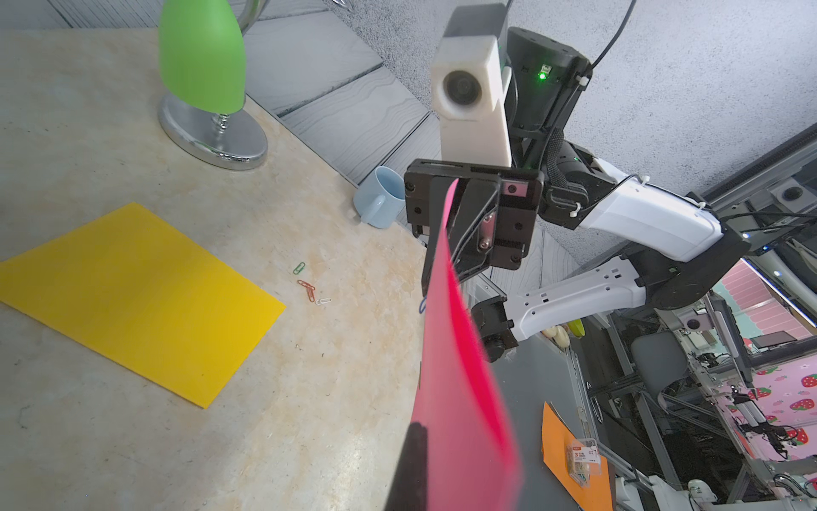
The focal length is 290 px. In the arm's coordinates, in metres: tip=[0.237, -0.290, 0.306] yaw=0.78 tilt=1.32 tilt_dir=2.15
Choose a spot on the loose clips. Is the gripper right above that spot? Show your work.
Loose clips: pixel (309, 288)
Going straight down, the gripper lands: below the image
Offset right in the image ≈ 0.004 m
Offset up in the image ≈ 0.261 m
Image right, in the arm's axes = (cos(yaw), sin(yaw)) = (cos(0.78), sin(0.78)) = (0.711, 0.703)
Image up, in the arm's axes = (-sin(yaw), cos(yaw)) = (-0.703, 0.711)
Move = offset right × image right + offset up × image up = 0.004 × (0.711, 0.703) + 0.261 × (-0.703, 0.711) = (-0.181, 0.188) m
Goal = tip + move = (0.237, -0.290) + (-0.181, 0.188) = (0.056, -0.102) m
Distance to move = √((-0.181)² + 0.188²) = 0.261 m
Lined up (within 0.02 m)? 0.261 ≥ 0.02, so no
